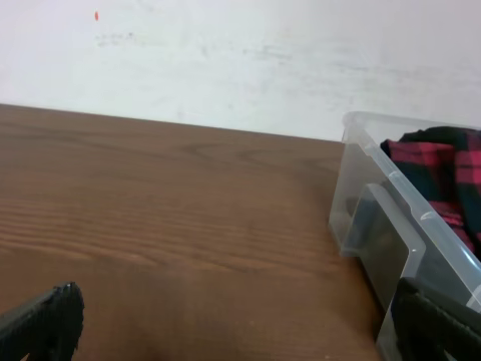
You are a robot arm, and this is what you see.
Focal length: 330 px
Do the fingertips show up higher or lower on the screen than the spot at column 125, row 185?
lower

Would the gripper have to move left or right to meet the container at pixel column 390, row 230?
right

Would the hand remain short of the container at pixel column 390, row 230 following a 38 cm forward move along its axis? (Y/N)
N

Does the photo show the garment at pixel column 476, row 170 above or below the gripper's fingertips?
above

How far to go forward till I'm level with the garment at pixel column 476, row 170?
16.7 cm

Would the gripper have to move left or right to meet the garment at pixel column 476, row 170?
right

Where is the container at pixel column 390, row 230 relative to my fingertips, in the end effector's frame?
right by 13.3 cm, then down by 8.3 cm, then forward by 15.4 cm

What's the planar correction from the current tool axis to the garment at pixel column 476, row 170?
right by 19.9 cm, then down by 3.5 cm

